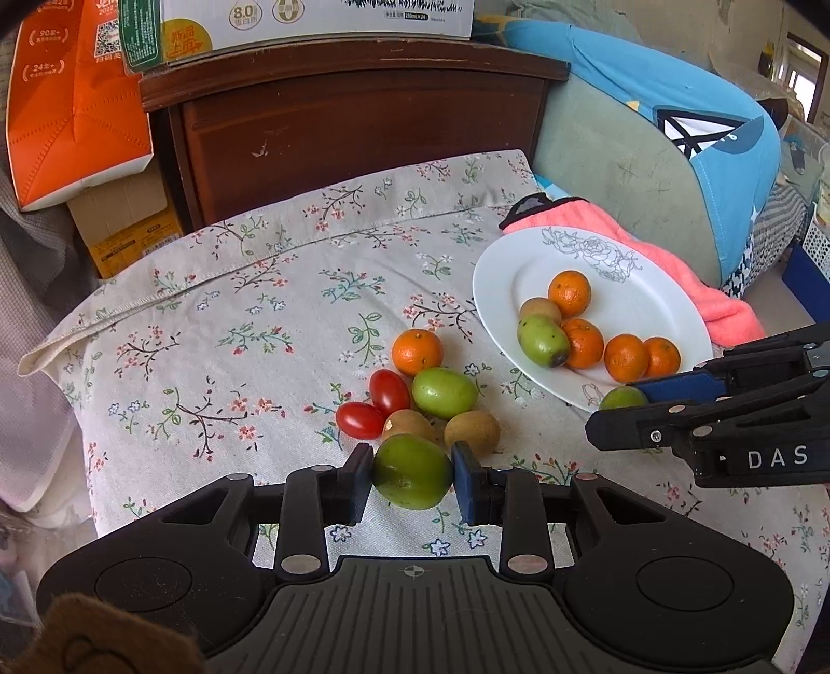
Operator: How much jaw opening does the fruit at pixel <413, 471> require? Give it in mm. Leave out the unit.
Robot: 30
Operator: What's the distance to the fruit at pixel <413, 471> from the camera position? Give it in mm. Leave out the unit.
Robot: 134
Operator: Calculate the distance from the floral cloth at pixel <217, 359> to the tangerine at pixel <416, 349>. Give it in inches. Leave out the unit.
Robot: 5.2
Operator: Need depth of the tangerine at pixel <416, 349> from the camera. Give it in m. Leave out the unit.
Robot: 0.221
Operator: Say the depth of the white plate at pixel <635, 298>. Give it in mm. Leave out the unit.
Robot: 293
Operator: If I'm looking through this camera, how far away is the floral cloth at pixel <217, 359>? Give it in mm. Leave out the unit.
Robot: 232
